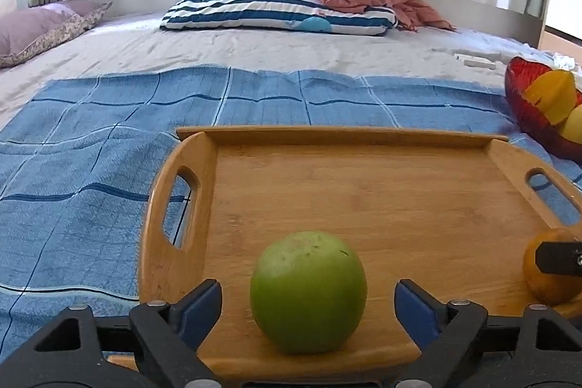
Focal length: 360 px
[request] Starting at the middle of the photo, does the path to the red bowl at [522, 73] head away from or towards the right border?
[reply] Towards
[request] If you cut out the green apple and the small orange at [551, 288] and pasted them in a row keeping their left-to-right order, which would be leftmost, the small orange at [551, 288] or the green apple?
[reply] The green apple
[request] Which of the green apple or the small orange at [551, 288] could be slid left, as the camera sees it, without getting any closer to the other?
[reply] The green apple
